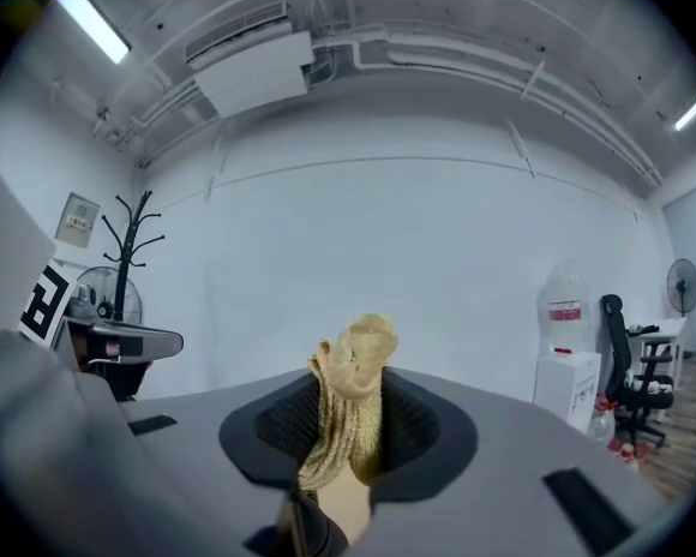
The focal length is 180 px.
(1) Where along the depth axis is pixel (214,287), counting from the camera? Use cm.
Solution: 113 centimetres.
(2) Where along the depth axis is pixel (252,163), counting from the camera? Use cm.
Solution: 132 centimetres.
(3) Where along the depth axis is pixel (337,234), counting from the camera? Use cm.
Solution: 108 centimetres.
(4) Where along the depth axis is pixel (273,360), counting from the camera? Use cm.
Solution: 99 centimetres.
